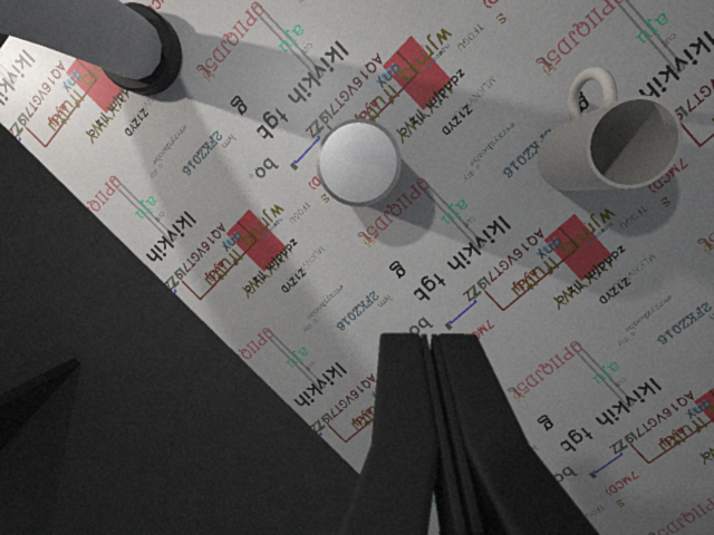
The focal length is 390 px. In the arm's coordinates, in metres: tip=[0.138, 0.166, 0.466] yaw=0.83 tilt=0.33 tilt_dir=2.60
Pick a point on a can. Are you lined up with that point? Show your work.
Can: pixel (358, 163)
Spot straight below the gripper: (401, 228)
Offset right in the picture ~ -0.040 m
Offset up in the picture ~ 0.063 m
Picture right, in the arm's axes = (cos(yaw), sin(yaw)) = (cos(0.83), sin(0.83)) = (0.675, 0.738)
Picture up, in the arm's axes = (-sin(yaw), cos(yaw)) = (-0.738, 0.675)
Move = offset right * picture right + offset up * picture up = -0.040 * (0.675, 0.738) + 0.063 * (-0.738, 0.675) = (-0.073, 0.013) m
New position = tip + move = (0.138, 0.166) + (-0.073, 0.013) = (0.065, 0.179) m
Length of the move = sqrt((-0.073)**2 + 0.013**2) = 0.074 m
Lined up (within 0.02 m)? 0.074 >= 0.02, so no
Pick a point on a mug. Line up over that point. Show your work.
Mug: pixel (616, 143)
Spot straight below the gripper: (401, 228)
Offset right in the picture ~ 0.209 m
Offset up in the picture ~ 0.089 m
Picture right, in the arm's axes = (cos(yaw), sin(yaw)) = (cos(0.83), sin(0.83)) = (0.675, 0.738)
Picture up, in the arm's axes = (-sin(yaw), cos(yaw)) = (-0.738, 0.675)
Move = offset right * picture right + offset up * picture up = 0.209 * (0.675, 0.738) + 0.089 * (-0.738, 0.675) = (0.075, 0.214) m
New position = tip + move = (0.138, 0.166) + (0.075, 0.214) = (0.213, 0.380) m
Length of the move = sqrt(0.075**2 + 0.214**2) = 0.227 m
Lined up before moving (within 0.02 m)? 0.227 >= 0.02, so no
